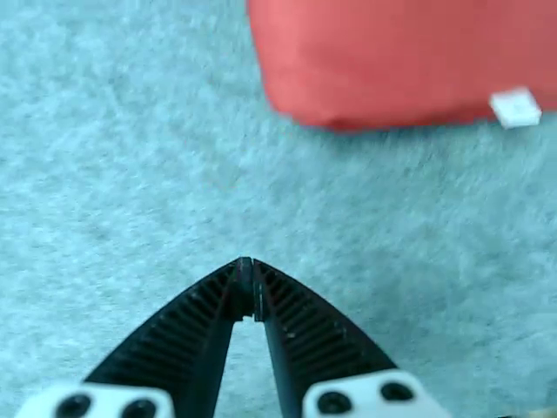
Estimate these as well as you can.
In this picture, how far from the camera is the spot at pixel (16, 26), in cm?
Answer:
18.9 centimetres
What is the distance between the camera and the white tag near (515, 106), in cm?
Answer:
17.7 centimetres
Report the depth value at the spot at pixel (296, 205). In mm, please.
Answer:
210 millimetres
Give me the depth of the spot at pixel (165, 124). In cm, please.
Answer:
20.1 centimetres
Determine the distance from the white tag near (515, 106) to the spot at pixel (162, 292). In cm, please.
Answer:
19.6 centimetres
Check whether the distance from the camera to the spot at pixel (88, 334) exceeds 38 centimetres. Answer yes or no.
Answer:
No
